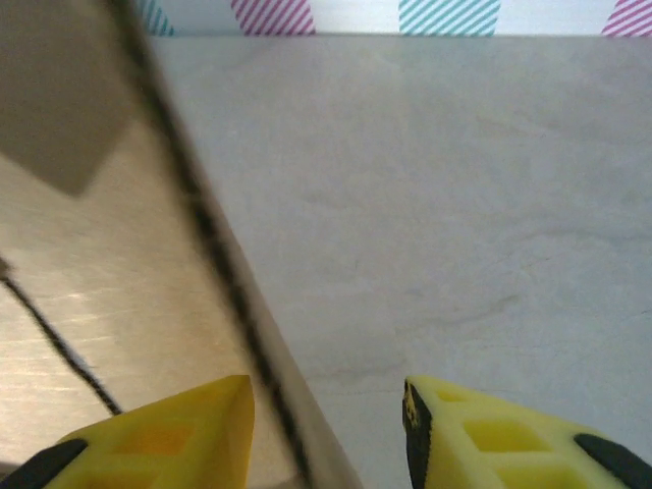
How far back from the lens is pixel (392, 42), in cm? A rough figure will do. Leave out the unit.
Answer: 40
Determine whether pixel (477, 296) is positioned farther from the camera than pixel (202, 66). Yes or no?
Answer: no
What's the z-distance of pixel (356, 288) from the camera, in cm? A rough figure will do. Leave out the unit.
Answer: 33
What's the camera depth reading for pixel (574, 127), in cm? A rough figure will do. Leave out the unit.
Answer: 33
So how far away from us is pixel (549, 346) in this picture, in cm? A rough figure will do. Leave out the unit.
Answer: 29
